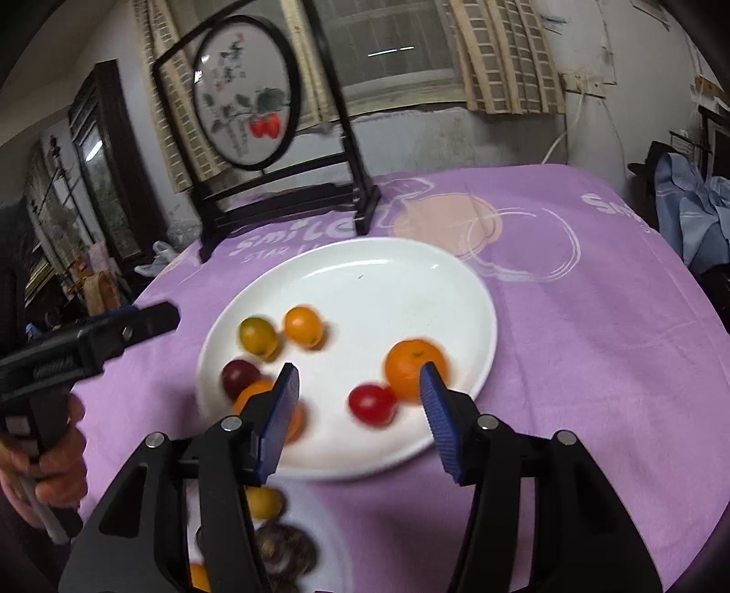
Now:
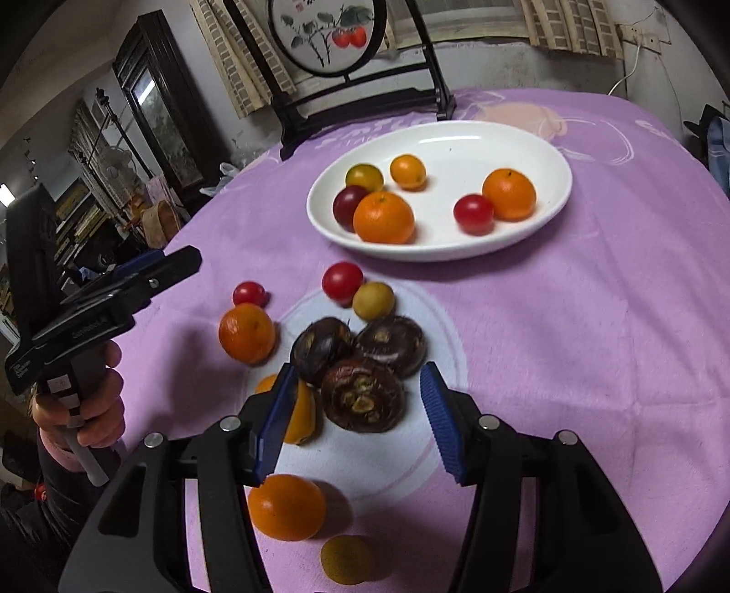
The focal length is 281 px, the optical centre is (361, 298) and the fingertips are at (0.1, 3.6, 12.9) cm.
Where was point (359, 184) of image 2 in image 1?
[249, 349]
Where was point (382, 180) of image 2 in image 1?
[275, 336]
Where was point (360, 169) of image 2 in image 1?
[252, 324]
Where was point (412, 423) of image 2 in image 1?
out of view
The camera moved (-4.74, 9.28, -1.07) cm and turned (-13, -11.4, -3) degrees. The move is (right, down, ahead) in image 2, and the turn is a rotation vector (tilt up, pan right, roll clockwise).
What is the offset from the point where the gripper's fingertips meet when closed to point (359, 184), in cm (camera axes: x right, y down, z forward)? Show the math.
Match in image 1: (249, 349)
Lens distortion: too large to triangulate
Depth by eye ≈ 25.1 cm
Right of the camera ≈ -0.2 cm
Down from the camera ≈ -10.8 cm
From the fingertips = (right, down, depth) − fingertips = (-0.2, -10.8, 25.1) − (0.1, 3.6, 12.9) = (-0.3, -14.4, 12.2) cm
Between the fingers? no
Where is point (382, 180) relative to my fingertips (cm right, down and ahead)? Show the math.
Match in image 1: (275, 336)
Lens distortion: too large to triangulate
Depth by eye ≈ 25.5 cm
Right of the camera ≈ 2.0 cm
Down from the camera ≈ -11.4 cm
From the fingertips = (right, down, depth) − fingertips = (2.0, -11.4, 25.5) − (0.1, 3.6, 12.9) = (1.9, -15.0, 12.6) cm
Between the fingers? no
